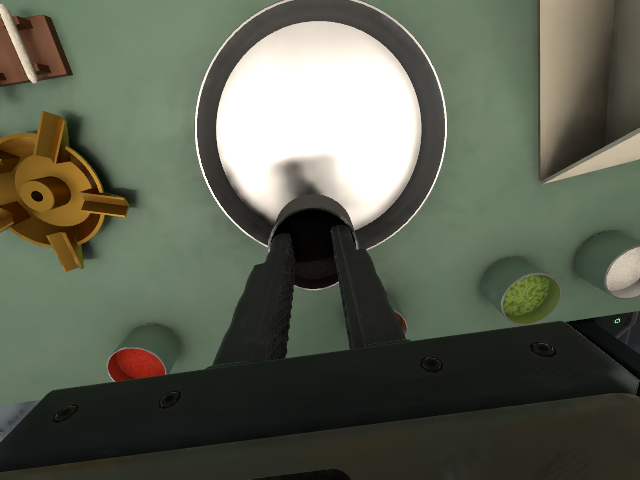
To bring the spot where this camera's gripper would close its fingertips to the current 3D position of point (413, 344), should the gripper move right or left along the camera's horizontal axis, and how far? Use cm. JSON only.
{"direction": "right", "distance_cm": 2.7}

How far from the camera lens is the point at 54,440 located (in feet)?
0.21

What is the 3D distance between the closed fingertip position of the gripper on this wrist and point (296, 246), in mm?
12

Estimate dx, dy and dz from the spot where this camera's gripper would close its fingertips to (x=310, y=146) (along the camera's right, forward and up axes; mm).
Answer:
(-4, 69, 87)

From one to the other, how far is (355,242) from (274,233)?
55mm

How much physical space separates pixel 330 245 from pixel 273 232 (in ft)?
0.13

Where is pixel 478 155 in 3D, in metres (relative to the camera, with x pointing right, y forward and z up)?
(0.146, 0.290, 0.078)

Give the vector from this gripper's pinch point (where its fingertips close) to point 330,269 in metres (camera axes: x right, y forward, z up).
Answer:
(0.012, 0.012, -0.016)

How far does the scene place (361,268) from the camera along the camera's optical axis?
5.51 inches

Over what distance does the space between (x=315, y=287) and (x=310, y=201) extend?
0.189ft

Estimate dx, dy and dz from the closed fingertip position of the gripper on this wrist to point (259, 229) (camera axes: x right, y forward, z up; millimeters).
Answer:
(-48, 66, 13)

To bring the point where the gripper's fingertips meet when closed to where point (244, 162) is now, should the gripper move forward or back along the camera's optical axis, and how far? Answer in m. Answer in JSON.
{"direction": "forward", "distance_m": 0.071}

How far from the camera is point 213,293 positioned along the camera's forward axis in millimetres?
329

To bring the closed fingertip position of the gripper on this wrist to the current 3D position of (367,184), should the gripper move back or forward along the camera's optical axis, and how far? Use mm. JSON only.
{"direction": "forward", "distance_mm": 83}

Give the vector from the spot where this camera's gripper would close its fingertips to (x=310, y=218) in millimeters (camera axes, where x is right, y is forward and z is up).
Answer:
(-2, -2, 18)

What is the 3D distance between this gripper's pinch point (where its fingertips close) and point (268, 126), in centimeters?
12.5

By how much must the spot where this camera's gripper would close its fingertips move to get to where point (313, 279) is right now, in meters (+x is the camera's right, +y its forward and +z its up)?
(0.000, 0.014, -0.024)

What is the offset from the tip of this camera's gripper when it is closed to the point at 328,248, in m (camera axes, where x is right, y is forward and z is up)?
(0.010, 0.005, -0.002)

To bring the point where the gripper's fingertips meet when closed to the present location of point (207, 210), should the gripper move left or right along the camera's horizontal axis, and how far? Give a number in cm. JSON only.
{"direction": "left", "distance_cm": 10.2}

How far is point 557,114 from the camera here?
0.28 m
